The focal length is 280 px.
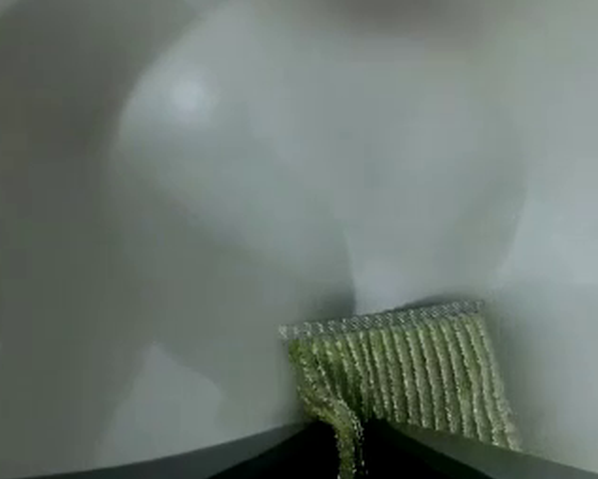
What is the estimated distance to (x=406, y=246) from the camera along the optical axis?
106mm

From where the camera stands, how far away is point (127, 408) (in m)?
0.105

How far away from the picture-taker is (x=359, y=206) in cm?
11.0

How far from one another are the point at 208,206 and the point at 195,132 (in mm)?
30

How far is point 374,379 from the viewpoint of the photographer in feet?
0.326

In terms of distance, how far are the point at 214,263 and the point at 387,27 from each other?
12.1 centimetres

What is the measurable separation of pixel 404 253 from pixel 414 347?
3.8 cm

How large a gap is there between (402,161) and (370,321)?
0.066 metres

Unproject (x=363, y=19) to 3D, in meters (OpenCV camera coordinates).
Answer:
(0.023, -0.095, 0.107)

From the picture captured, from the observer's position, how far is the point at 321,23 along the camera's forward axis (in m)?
0.108

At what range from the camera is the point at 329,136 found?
0.360ft

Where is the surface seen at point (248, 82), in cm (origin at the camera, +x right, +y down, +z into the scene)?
(-2.2, -6.3, 11.1)

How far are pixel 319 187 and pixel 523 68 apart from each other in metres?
0.101

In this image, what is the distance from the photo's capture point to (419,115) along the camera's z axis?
0.105 m

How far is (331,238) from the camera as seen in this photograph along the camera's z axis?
0.111 metres

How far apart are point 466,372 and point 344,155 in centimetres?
10.1

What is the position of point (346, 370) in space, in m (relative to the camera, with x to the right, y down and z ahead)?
(0.017, 0.051, 0.102)

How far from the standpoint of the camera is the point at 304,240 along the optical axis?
0.367 feet
